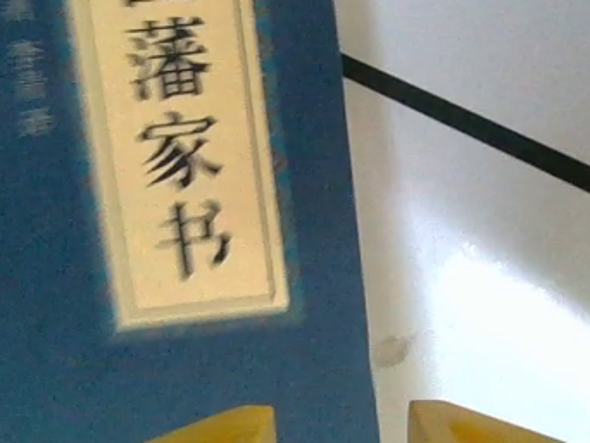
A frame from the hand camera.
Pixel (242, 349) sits 12.9 cm from the camera.
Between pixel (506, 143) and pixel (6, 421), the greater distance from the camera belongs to pixel (6, 421).
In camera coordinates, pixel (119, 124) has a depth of 12.3 cm.
